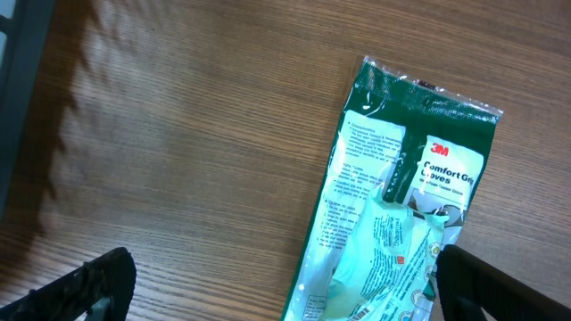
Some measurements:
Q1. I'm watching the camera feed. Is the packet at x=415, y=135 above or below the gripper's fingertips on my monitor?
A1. Above.

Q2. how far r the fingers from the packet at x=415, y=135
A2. 192 mm.

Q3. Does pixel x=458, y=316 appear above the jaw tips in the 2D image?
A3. No.

